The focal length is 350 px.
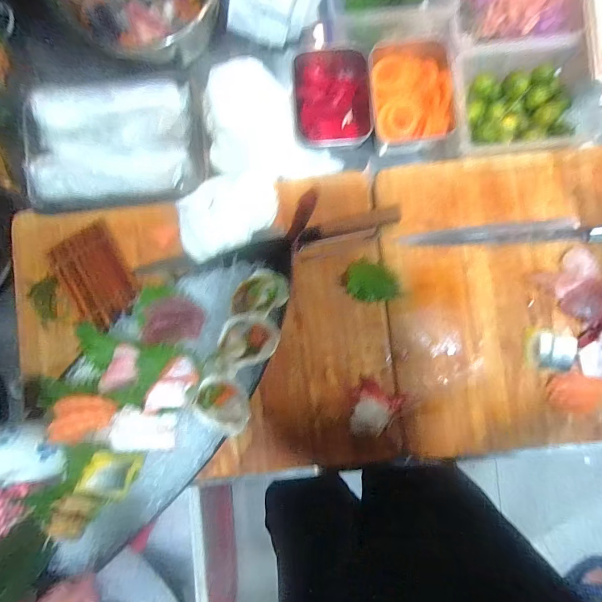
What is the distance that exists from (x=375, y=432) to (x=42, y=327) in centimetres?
45.7

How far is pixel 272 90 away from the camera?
19.16 inches

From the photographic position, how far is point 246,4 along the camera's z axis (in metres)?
0.440

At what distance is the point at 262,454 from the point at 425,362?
0.244 meters

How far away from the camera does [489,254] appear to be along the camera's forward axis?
451 millimetres

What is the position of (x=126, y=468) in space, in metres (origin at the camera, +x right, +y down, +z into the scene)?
(-0.189, 0.180, 0.376)

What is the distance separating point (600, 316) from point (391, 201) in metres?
0.296

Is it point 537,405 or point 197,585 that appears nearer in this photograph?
point 537,405

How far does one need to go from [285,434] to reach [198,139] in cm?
41.9

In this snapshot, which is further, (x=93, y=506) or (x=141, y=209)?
(x=141, y=209)

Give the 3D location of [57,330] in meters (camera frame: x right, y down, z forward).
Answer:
(-0.326, 0.040, 0.466)

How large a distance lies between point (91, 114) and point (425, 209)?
0.453 m

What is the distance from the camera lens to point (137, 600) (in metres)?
0.922

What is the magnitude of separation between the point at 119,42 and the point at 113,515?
0.610m

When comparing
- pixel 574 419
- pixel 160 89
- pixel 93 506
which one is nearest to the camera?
pixel 93 506

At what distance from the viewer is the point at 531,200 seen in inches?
17.85

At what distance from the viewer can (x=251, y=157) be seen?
0.494m

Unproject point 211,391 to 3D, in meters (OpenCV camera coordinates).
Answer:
(-0.096, 0.097, 0.375)

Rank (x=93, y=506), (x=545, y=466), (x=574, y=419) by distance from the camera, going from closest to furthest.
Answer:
(x=93, y=506) < (x=574, y=419) < (x=545, y=466)

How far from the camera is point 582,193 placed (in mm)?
455

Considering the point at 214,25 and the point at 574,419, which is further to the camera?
the point at 214,25

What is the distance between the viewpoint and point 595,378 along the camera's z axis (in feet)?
1.402

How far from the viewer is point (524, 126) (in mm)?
459
